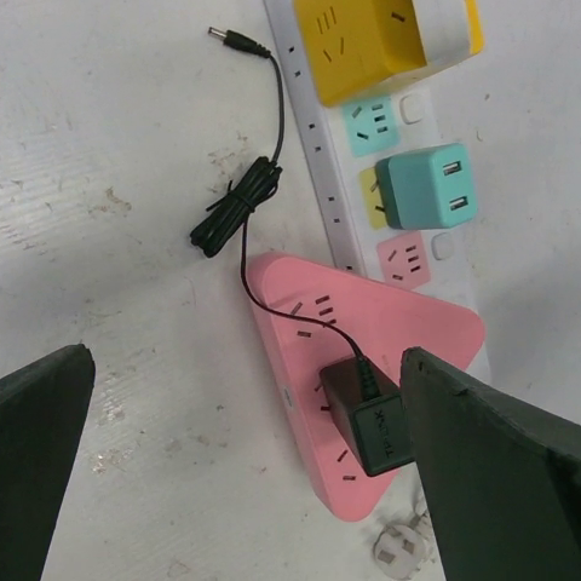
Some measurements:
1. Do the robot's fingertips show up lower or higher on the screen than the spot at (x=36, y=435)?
higher
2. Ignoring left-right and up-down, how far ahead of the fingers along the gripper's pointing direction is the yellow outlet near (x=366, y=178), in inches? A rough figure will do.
6 in
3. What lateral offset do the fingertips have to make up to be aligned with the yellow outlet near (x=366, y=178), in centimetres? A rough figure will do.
right 6 cm
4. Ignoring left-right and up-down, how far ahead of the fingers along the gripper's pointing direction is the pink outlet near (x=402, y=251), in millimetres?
136 mm
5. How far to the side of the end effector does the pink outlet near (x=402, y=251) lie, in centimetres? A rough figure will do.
right 9 cm
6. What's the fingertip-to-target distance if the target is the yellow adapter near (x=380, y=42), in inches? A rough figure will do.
6 in
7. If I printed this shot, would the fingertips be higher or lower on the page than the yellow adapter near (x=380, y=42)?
lower
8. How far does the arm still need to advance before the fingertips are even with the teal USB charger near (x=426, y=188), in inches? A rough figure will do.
5 in
